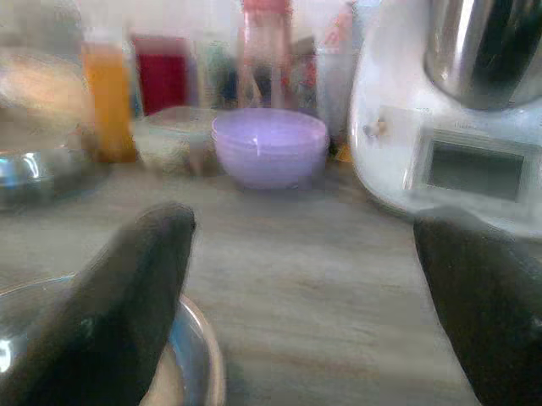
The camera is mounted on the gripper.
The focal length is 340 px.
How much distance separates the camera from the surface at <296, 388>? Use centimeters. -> 18.7cm.
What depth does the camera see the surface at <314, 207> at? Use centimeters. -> 37.7cm.
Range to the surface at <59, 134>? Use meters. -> 0.395m.
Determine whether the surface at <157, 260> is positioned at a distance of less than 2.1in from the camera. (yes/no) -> No.
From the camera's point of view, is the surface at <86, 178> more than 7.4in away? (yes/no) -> Yes.
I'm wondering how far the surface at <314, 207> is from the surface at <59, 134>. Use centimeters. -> 30.2cm.
